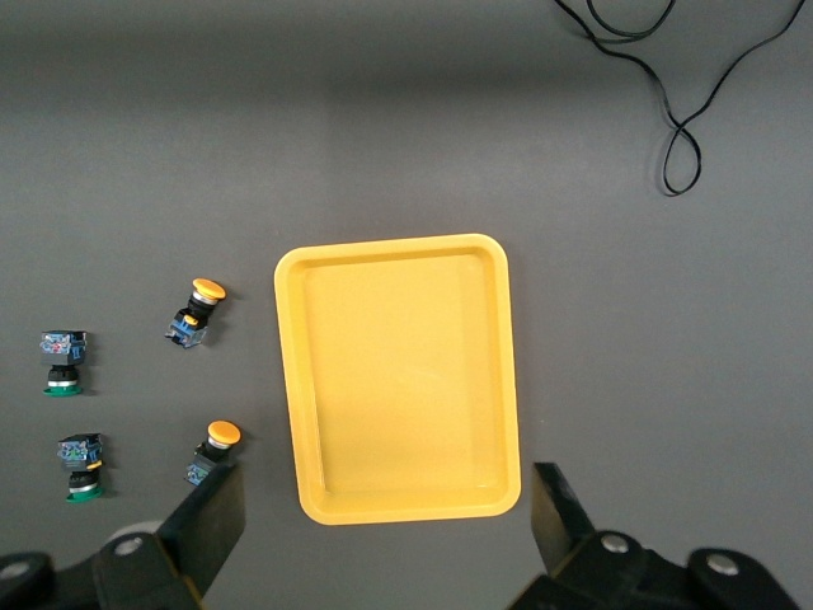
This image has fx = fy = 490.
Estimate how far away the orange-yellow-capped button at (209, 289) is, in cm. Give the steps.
Physical span ≈ 3.9 cm
Edge pixels: (193, 281), (223, 296)
Span in pixels = √((223 - 193)² + (296 - 281)²) = 34 px
Distance = focal length × physical span / span in pixels = 490 × 3.9 / 34 = 56.2 cm
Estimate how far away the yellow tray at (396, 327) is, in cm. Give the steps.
Physical span ≈ 33.1 cm
Edge pixels: (388, 240), (410, 520)
Span in pixels = √((410 - 388)² + (520 - 240)²) = 281 px
Distance = focal length × physical span / span in pixels = 490 × 33.1 / 281 = 57.7 cm
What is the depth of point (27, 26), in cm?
57.3
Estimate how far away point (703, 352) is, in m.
0.578
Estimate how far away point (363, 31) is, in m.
0.557
